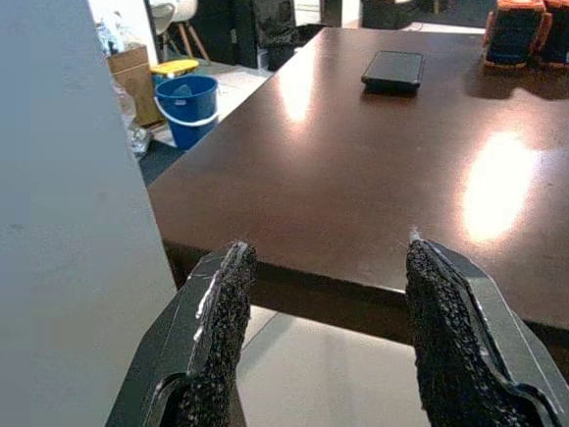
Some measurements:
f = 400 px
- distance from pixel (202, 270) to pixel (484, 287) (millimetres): 60
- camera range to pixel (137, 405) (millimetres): 65
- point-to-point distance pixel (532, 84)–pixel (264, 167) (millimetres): 387
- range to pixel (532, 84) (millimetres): 524
